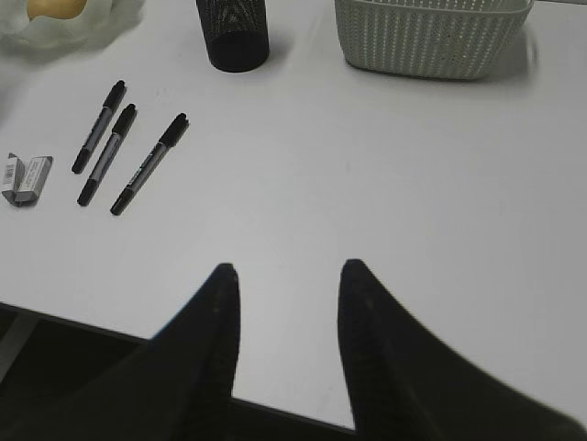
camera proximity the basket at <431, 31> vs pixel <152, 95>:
basket at <431, 31>
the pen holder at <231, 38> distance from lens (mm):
493
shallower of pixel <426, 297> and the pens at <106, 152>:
pixel <426, 297>
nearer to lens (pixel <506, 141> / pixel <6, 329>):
pixel <506, 141>
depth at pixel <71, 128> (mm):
486
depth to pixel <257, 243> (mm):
385
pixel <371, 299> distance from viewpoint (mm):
96
